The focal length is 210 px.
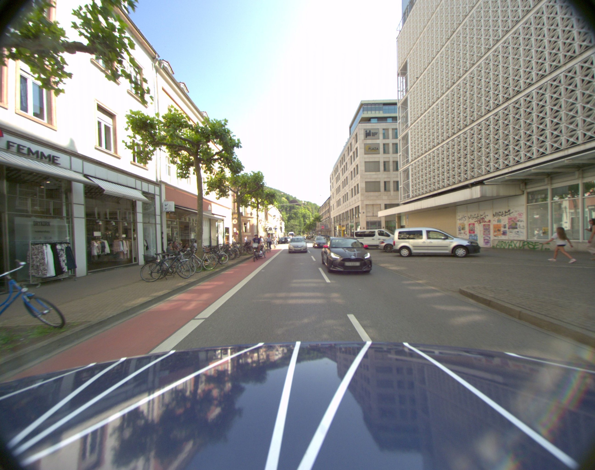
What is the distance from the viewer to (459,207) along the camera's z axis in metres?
18.5

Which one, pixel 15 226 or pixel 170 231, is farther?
pixel 170 231

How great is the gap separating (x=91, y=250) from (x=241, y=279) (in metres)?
7.59

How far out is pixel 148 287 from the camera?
289 inches

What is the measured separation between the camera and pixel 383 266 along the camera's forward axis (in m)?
10.6

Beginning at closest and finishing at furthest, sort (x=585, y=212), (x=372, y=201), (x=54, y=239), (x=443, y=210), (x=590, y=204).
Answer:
(x=54, y=239) < (x=585, y=212) < (x=590, y=204) < (x=443, y=210) < (x=372, y=201)

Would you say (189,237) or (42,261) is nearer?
(42,261)

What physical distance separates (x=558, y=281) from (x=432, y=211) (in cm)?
1780

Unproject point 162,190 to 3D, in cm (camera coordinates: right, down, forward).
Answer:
(-965, -328, 1477)

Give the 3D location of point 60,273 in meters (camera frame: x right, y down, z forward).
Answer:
(-8.77, 1.33, 7.68)

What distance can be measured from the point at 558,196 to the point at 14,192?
26677 mm

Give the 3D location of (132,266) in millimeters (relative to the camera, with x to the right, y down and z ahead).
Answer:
(-9431, 1624, 11849)

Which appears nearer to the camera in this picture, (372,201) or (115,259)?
(115,259)

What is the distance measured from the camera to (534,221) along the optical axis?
13071 mm

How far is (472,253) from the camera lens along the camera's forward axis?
10888 millimetres

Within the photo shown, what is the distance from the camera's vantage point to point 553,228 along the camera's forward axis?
1182 centimetres

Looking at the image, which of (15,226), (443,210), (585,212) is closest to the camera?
(15,226)

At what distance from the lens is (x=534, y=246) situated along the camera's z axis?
495 inches

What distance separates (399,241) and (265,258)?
925cm

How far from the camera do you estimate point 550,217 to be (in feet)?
38.9

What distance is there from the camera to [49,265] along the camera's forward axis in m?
7.37

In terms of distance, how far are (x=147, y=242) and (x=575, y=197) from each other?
2649 centimetres

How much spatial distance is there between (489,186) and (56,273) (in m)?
22.0
